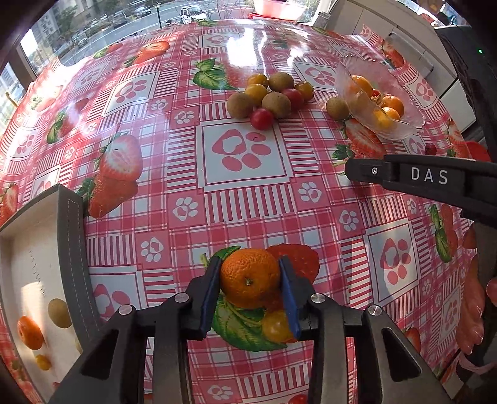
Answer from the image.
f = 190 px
For the brown kiwi-like fruit at pixel <276, 103> and the mandarin at pixel <249, 275>, whose distance to the camera is larger? brown kiwi-like fruit
narrower than 20 mm, the mandarin at pixel <249, 275>? True or false? false
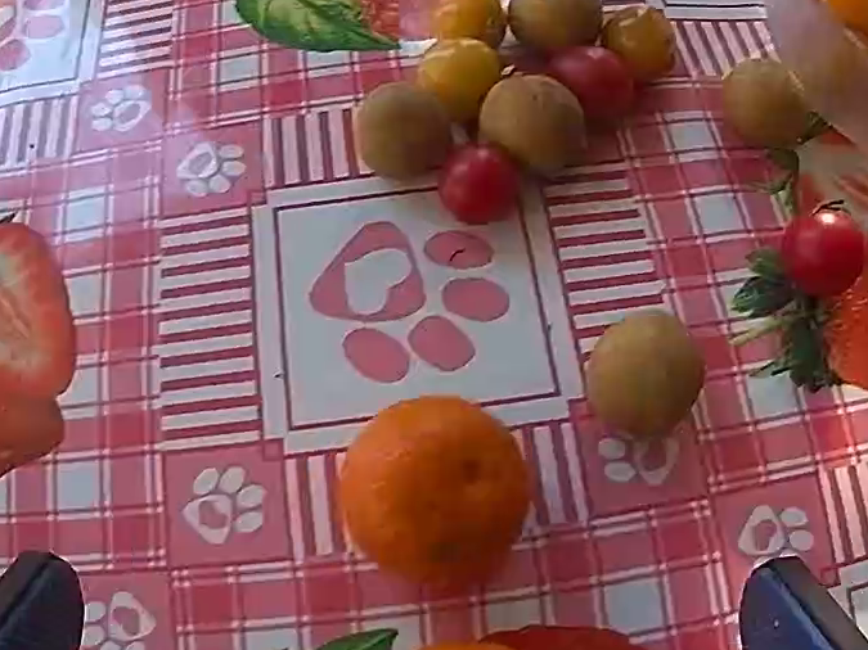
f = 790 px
narrower than 40 mm, the small red cherry tomato at pixel <480, 180>? True or false? true
